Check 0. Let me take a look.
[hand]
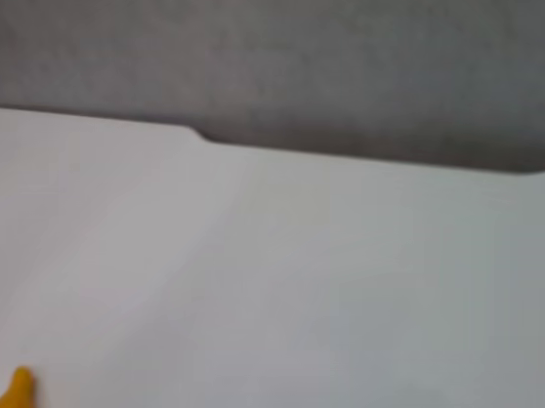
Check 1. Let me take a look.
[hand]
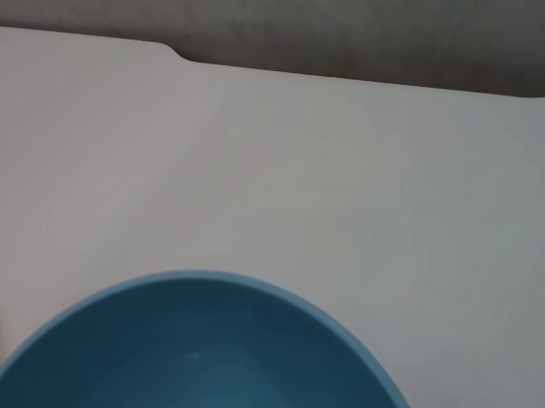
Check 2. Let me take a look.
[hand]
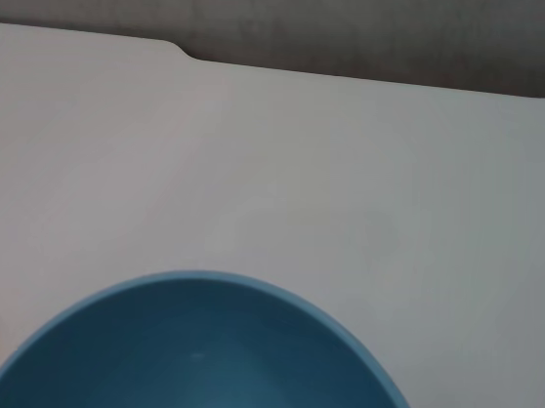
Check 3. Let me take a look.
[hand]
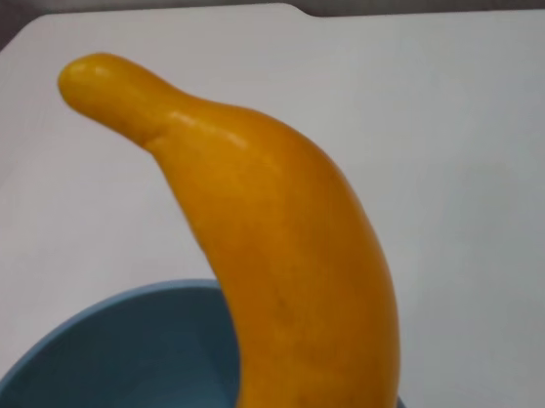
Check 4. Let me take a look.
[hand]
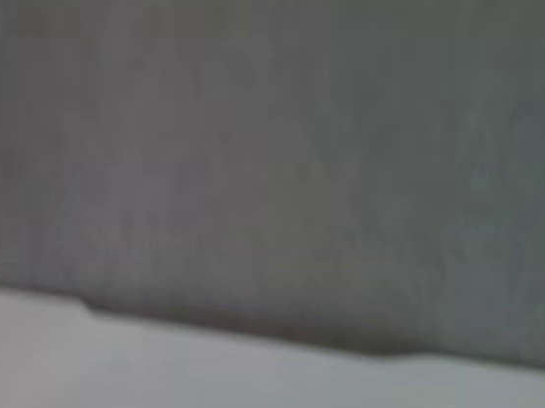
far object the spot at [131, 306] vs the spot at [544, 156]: spot at [131, 306]
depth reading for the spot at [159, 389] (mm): 510
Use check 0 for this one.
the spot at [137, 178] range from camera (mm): 620
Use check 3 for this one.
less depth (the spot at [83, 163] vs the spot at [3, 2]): spot at [83, 163]
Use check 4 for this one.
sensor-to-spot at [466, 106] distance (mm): 493
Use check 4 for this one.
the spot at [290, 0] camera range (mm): 515
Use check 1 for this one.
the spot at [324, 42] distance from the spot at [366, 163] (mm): 159
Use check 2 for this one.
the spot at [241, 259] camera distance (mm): 390
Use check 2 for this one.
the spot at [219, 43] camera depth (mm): 602
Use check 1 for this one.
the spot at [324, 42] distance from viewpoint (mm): 541
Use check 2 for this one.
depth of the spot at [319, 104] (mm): 498
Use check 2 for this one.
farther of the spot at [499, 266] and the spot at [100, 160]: spot at [100, 160]
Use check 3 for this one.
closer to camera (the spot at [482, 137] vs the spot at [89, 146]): spot at [482, 137]
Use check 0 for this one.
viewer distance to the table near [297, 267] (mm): 466
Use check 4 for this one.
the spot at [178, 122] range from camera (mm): 591
